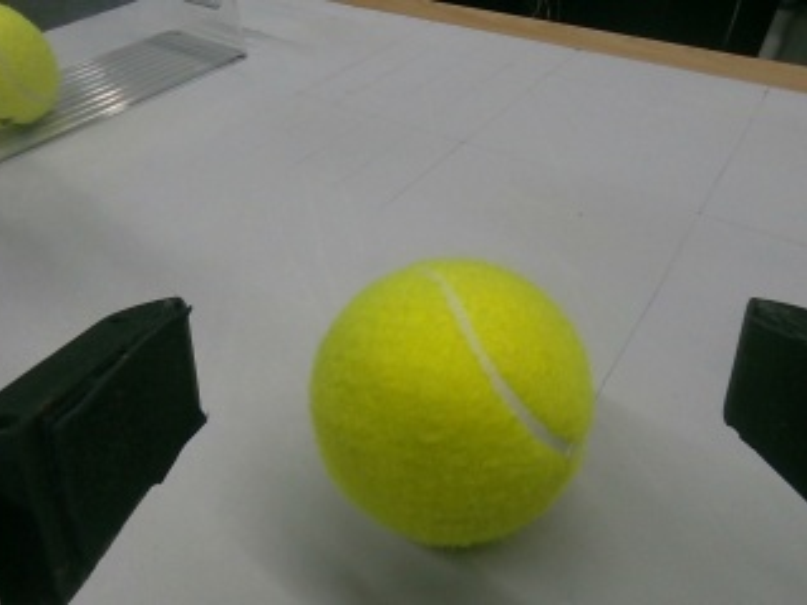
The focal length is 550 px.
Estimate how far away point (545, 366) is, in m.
0.109
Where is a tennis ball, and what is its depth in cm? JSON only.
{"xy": [450, 389], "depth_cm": 10.3}
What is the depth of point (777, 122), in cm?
29.2
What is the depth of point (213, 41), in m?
0.360
